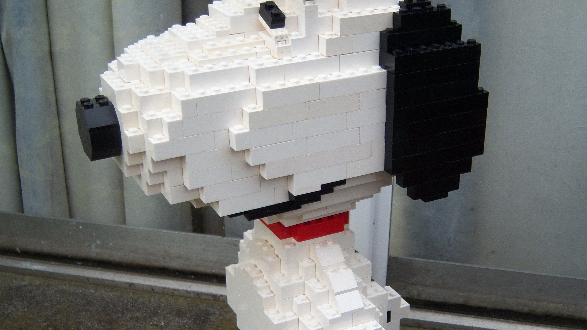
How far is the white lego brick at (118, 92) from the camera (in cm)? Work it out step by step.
Endpoints: (116, 74), (116, 107)
Physical size ≈ 1.8 cm
Size in pixels = 107 − 74 = 33 px
Focal length ≈ 790 px
Depth = focal length × physical size / size in pixels = 790 × 1.8 / 33 = 43.1 cm
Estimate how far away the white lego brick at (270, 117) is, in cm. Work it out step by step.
Endpoints: (243, 118), (305, 114)
Physical size ≈ 3.2 cm
Size in pixels = √((305 − 243)² + (118 − 114)²) = 62 px
Depth = focal length × physical size / size in pixels = 790 × 3.2 / 62 = 40.8 cm
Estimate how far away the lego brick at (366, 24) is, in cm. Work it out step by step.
Endpoints: (332, 24), (392, 20)
Physical size ≈ 3.2 cm
Size in pixels = √((392 − 332)² + (24 − 20)²) = 60 px
Depth = focal length × physical size / size in pixels = 790 × 3.2 / 60 = 42.1 cm
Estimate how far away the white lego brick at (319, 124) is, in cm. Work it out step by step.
Endpoints: (292, 131), (346, 121)
Physical size ≈ 2.9 cm
Size in pixels = √((346 − 292)² + (131 − 121)²) = 55 px
Depth = focal length × physical size / size in pixels = 790 × 2.9 / 55 = 41.7 cm
